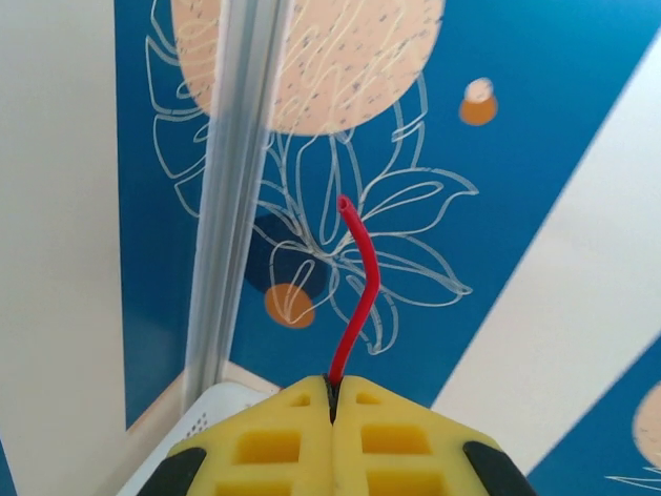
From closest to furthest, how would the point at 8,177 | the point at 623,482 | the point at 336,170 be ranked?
the point at 8,177 → the point at 336,170 → the point at 623,482

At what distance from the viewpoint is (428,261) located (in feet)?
1.257

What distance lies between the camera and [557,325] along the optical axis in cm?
36.5

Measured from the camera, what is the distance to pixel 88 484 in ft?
1.329

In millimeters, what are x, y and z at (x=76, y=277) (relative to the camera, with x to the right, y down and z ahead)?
(-172, 20, 276)

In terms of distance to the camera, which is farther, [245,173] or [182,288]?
[182,288]

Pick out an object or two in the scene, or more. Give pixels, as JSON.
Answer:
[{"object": "red cable", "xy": [366, 298]}]

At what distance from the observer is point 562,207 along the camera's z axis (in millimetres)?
322

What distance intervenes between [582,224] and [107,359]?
0.405 metres

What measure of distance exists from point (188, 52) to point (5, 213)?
0.525ft

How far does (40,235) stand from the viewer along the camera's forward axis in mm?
236

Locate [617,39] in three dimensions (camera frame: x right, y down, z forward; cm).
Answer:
(18.8, -13.6, 26.8)

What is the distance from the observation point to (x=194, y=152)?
0.346 metres

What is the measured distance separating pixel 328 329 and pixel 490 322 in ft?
0.560

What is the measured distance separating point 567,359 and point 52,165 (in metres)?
0.426

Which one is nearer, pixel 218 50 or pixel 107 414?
pixel 218 50

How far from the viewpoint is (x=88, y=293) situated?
0.963ft

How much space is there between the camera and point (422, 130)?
0.335 meters
